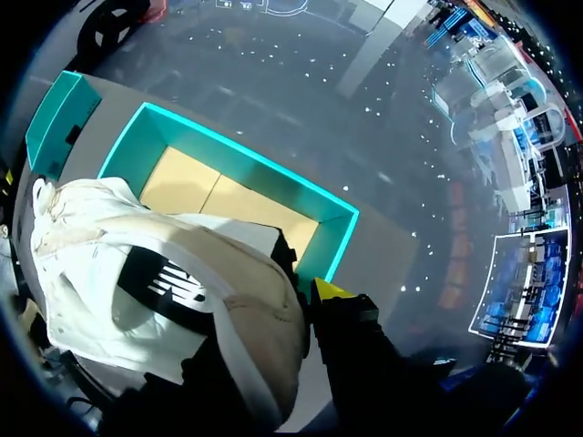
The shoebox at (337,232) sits 266 mm from the camera.
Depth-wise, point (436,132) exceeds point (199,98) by 161 mm.
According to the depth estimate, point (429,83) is 586 mm from the camera.
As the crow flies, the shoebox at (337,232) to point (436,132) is 619 mm.
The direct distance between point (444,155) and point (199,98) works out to 776 mm.
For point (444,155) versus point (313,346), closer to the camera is point (313,346).
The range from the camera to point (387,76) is 508 mm.
